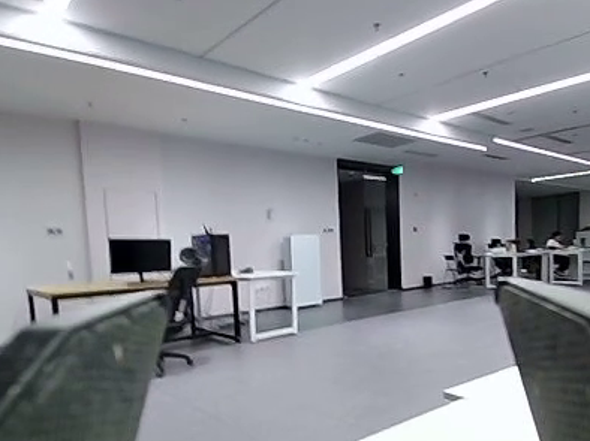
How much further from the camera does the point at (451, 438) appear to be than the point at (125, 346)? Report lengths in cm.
Depth difference is 50.0 cm.
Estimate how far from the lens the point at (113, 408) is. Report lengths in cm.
The camera is 6.8 cm from the point at (113, 408).
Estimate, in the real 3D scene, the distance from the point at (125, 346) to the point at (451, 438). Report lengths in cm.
Around 61.7 cm.
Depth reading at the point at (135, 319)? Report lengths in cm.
It's roughly 7.8 cm from the lens.
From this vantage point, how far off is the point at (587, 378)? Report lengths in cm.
6.1 cm from the camera.
